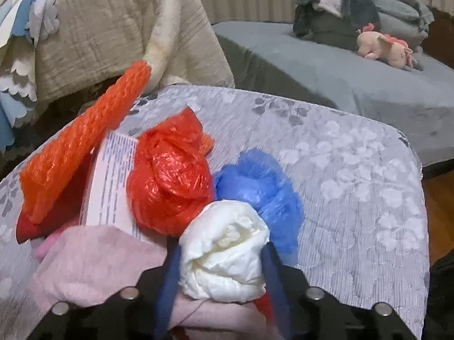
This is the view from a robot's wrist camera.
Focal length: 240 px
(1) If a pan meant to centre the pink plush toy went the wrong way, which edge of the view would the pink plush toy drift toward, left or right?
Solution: Right.
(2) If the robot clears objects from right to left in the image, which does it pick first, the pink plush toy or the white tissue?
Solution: The pink plush toy.
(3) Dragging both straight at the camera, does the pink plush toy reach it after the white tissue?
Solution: Yes.
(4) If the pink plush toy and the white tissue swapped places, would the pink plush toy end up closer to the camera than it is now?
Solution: Yes.
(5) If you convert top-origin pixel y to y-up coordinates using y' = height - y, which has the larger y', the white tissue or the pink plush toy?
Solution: The pink plush toy.
